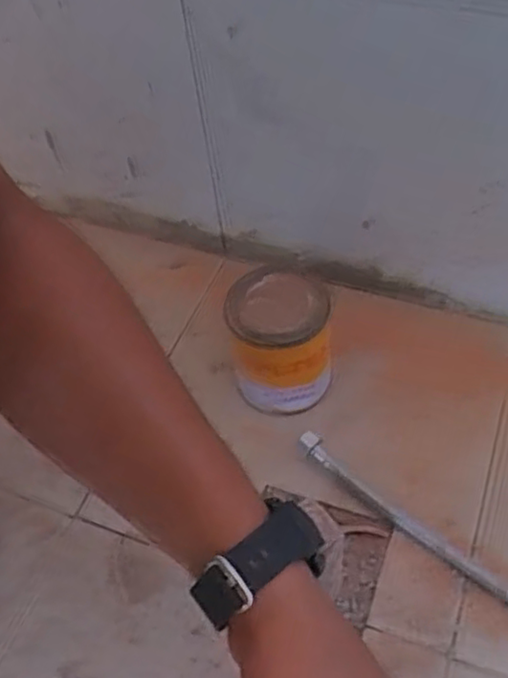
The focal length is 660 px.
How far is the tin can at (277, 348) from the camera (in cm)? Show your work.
Endpoints: (277, 266), (277, 414)
Real size ~ 12.3 cm
Size in pixels = 414 - 266 = 148 px
Distance = focal length * real size / size in pixels = 660 * 12.3 / 148 = 54.9 cm
